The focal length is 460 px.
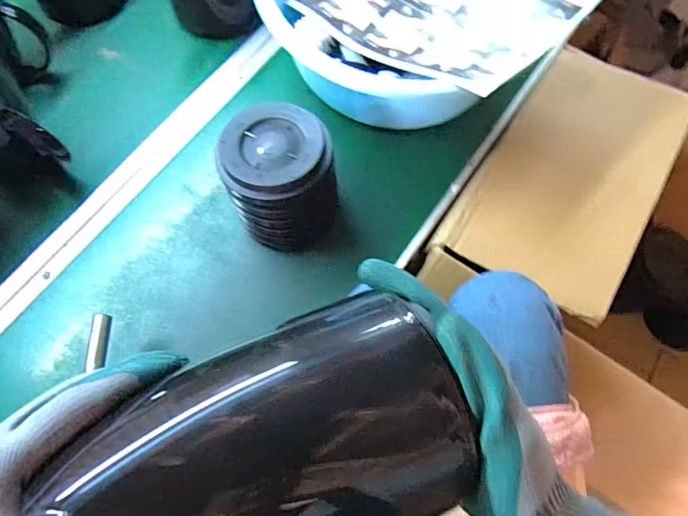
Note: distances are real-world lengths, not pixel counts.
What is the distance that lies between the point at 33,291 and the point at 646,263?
984mm

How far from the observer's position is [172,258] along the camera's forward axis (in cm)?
56.9

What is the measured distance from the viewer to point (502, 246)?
0.562m

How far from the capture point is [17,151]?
528 millimetres

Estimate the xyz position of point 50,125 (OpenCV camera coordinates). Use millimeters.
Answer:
(-381, -170, 605)

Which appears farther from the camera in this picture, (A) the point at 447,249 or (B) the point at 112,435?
(A) the point at 447,249

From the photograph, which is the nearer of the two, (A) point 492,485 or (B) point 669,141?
(A) point 492,485

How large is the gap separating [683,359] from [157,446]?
949mm

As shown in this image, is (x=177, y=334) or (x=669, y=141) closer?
(x=177, y=334)

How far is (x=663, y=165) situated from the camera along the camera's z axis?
0.587m

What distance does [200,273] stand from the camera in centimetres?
56.2

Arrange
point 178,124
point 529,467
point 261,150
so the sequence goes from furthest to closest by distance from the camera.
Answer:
point 178,124 → point 261,150 → point 529,467

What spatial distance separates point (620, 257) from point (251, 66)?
0.554m

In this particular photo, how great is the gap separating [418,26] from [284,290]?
14.56 inches

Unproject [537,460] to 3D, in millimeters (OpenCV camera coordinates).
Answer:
(89, 93, 204)

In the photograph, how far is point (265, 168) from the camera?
483 millimetres

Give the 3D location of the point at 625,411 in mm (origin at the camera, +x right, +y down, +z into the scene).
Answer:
(334, 183, 533)

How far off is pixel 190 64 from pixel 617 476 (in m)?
0.834

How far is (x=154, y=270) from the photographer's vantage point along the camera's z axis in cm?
56.1

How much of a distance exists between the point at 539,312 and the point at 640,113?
0.374 metres

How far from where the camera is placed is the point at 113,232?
580 mm

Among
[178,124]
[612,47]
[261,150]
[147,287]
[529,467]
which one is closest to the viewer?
[529,467]

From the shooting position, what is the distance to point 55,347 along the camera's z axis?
1.715 ft
